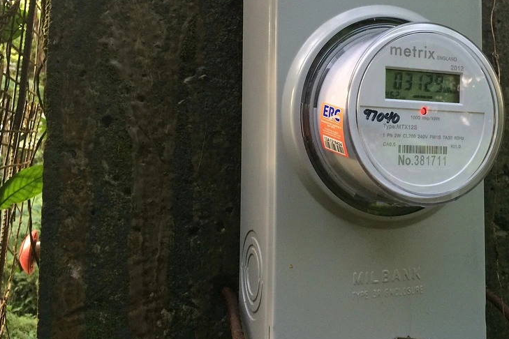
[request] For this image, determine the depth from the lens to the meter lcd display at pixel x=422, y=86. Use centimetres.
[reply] approximately 60.2 centimetres
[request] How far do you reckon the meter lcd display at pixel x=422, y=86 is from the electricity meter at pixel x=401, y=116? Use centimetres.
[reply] approximately 3.6 centimetres
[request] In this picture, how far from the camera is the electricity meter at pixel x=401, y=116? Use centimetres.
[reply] approximately 58.6 centimetres
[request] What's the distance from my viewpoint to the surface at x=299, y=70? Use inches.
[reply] approximately 24.3 inches
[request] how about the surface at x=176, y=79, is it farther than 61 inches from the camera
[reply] no
